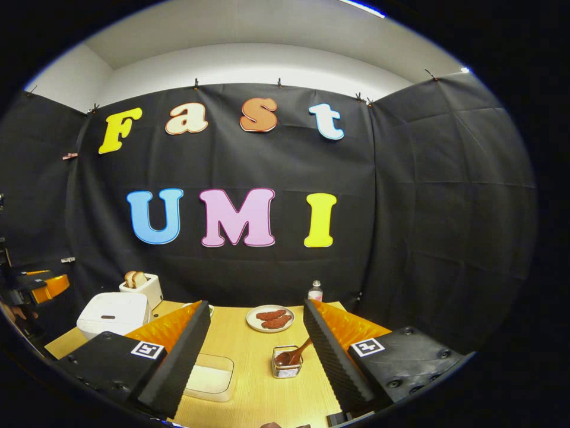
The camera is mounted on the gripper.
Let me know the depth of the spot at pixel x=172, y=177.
The range from the camera to the spot at pixel x=172, y=177 is 819 millimeters.
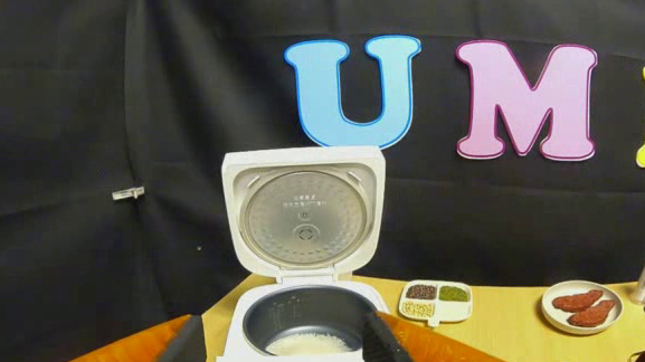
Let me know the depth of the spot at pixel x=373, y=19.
The range from the camera to the spot at pixel x=373, y=19 is 747 millimeters.
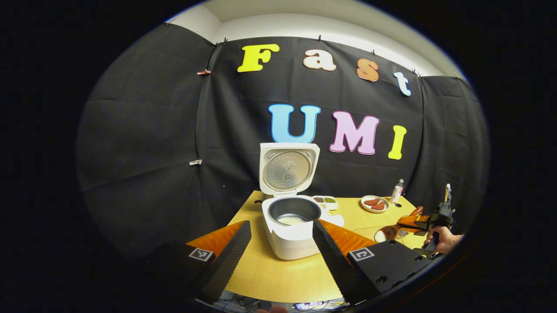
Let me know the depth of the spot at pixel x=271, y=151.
The range from the camera to the spot at pixel x=271, y=151 is 486 millimeters.
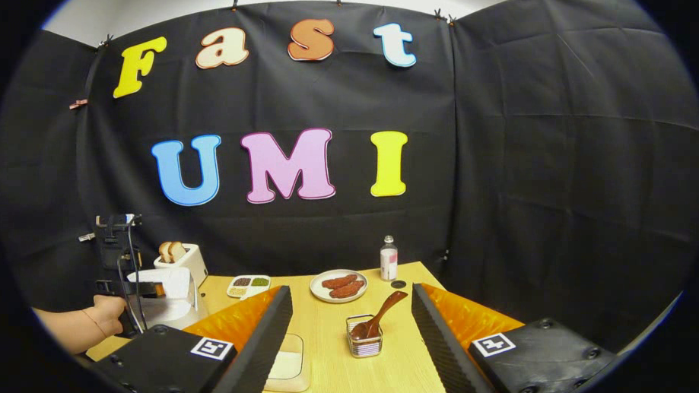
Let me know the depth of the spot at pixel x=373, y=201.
The range from the camera to the spot at pixel x=373, y=201 is 1019 millimeters.
